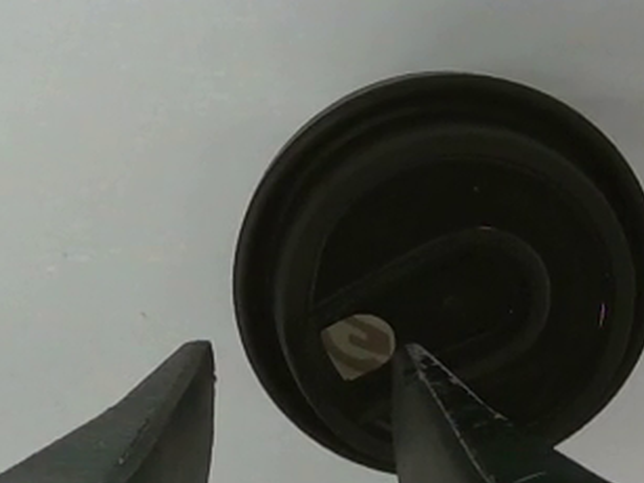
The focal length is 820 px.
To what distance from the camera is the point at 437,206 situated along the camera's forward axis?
15.7cm

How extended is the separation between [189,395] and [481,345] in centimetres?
6.9

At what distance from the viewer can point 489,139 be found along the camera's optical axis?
0.154 m

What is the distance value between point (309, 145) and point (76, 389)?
0.522 ft

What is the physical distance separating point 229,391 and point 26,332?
7.1cm

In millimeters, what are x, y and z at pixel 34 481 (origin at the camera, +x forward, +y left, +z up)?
(83, 30, -25)

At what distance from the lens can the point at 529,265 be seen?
0.158 m

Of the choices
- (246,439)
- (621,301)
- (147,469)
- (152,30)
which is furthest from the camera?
(246,439)

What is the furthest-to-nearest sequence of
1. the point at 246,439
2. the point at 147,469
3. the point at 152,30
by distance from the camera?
the point at 246,439 → the point at 152,30 → the point at 147,469

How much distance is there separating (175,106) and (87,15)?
37 mm

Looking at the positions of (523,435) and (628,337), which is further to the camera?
(628,337)

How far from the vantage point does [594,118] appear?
258 mm

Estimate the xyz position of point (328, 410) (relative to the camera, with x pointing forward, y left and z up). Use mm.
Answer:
(168, -1, -35)

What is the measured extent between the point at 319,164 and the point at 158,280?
125 mm

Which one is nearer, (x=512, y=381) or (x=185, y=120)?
(x=512, y=381)

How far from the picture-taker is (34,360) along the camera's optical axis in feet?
0.901

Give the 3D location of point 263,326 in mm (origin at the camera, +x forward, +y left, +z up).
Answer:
(167, 12, -17)

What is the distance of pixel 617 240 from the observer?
0.515 ft

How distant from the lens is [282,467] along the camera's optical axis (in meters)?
0.285

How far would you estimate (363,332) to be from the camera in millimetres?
164

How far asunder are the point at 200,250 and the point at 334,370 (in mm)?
111

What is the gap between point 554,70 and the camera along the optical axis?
25.4cm

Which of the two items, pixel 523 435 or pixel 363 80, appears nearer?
pixel 523 435
